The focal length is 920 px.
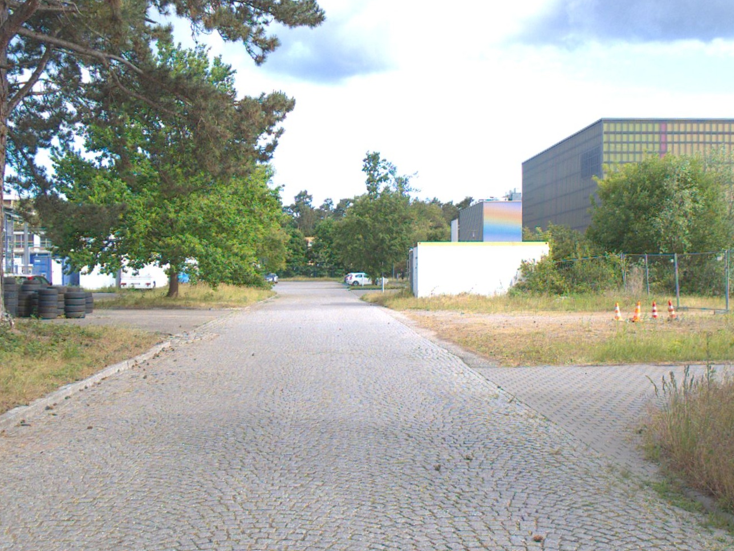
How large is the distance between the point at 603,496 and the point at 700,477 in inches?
38.3

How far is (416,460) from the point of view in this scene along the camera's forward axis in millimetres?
7647

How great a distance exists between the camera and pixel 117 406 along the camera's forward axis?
432 inches

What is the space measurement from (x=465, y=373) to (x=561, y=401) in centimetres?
300

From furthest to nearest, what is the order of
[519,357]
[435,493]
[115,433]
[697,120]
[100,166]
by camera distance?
1. [697,120]
2. [100,166]
3. [519,357]
4. [115,433]
5. [435,493]

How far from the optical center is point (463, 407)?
1046 cm

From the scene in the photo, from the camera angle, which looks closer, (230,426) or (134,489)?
(134,489)

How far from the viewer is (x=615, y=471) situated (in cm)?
741

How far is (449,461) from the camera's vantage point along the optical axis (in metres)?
7.67

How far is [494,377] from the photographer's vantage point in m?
14.0

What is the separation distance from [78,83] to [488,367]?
54.6 ft

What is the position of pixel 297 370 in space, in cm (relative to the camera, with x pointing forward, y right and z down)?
(1456, -110, 143)

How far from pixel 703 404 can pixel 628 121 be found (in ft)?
168

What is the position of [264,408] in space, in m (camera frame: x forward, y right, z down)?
(10.37, -1.15, 1.43)

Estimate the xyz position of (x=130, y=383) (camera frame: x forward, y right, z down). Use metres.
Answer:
(13.22, -3.40, 1.49)

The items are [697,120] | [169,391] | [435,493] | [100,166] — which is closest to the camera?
[435,493]

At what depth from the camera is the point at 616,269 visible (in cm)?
4240

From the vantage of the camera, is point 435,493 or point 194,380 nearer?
point 435,493

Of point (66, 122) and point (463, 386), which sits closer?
point (463, 386)

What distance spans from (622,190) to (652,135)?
1410 centimetres

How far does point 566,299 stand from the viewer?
121 ft

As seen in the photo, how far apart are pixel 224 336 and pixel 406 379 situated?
35.7 feet

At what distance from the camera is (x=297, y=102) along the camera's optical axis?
883 inches
